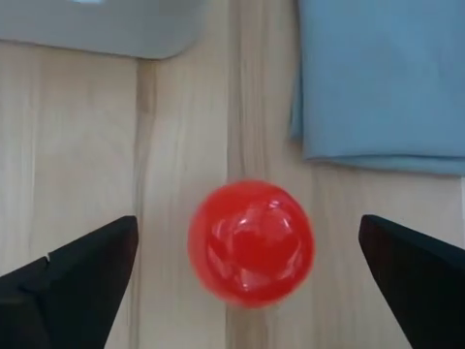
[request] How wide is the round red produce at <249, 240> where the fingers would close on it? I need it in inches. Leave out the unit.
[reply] 2.1
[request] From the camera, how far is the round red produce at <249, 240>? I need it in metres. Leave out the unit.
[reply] 0.126
